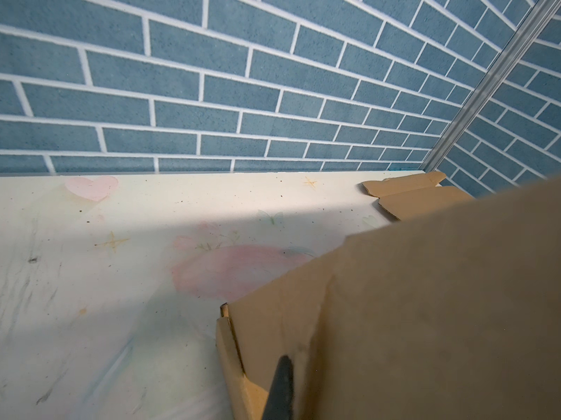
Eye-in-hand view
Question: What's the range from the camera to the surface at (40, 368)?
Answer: The surface at (40, 368) sits about 17.4cm away.

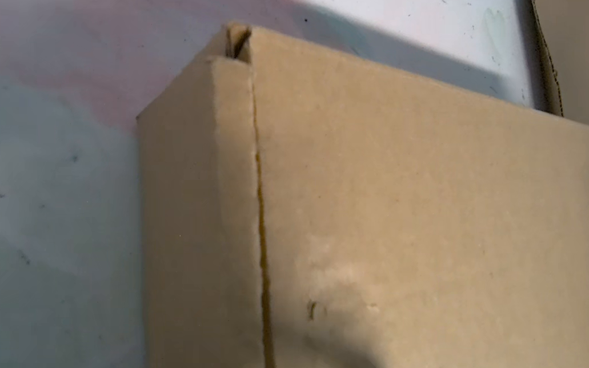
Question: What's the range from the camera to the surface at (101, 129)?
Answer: The surface at (101, 129) sits about 10.9cm away.

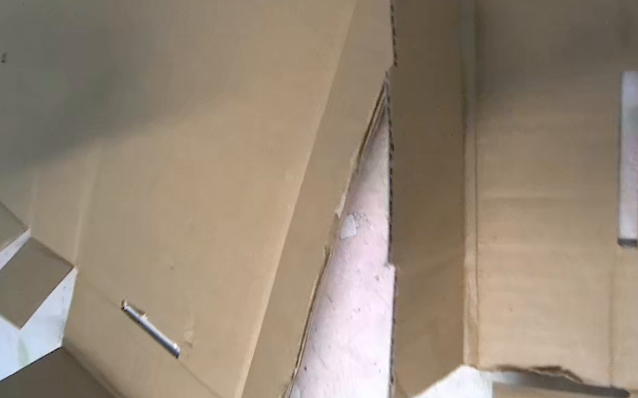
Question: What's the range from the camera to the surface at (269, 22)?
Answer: The surface at (269, 22) sits about 23.7cm away.

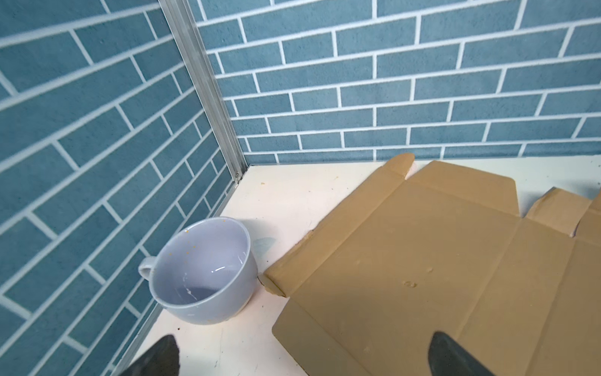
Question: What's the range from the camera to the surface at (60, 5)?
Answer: The surface at (60, 5) sits about 28.9cm away.

